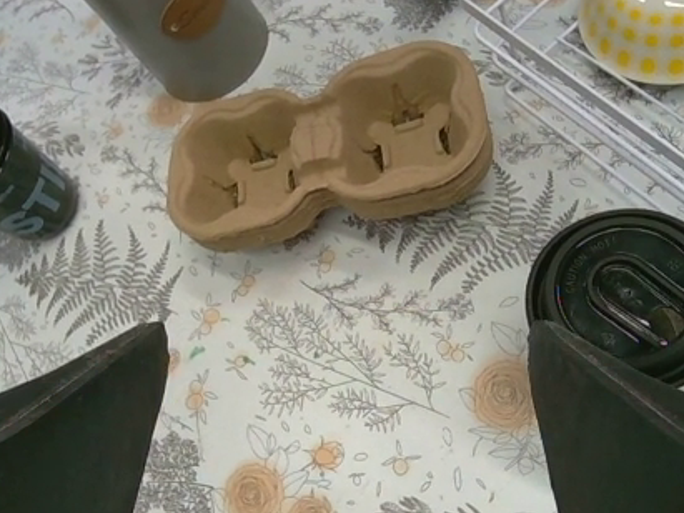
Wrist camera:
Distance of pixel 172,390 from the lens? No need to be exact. Roughly 46 centimeters from the viewpoint.
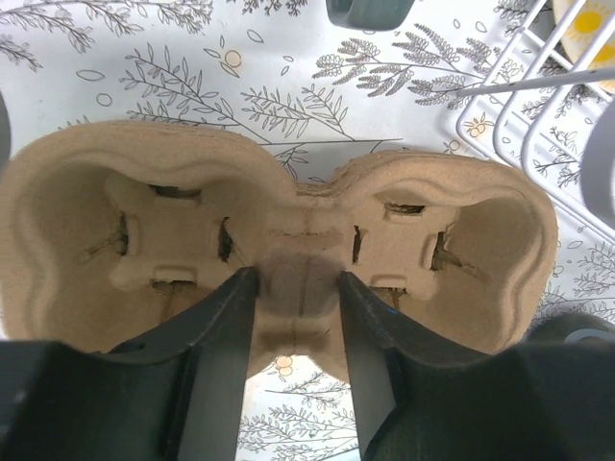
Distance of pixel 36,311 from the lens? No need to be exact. Roughly 13 centimeters from the viewpoint.
